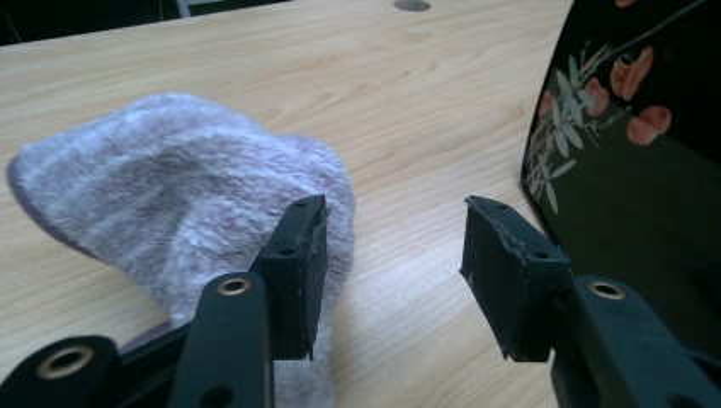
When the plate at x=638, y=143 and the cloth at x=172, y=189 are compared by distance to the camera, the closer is the cloth.
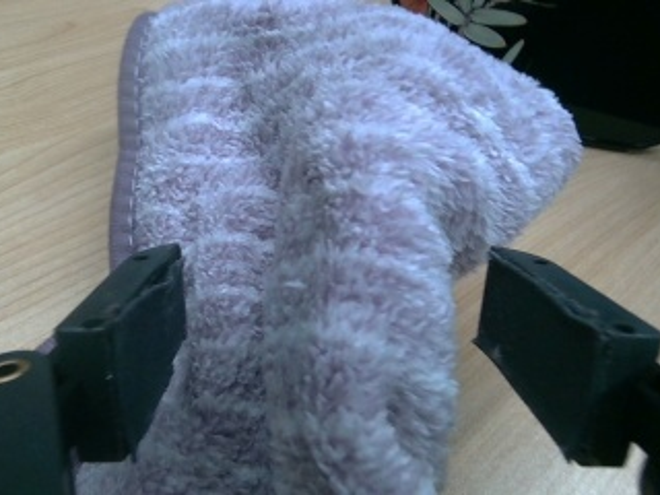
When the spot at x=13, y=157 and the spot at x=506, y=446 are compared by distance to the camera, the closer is the spot at x=506, y=446.
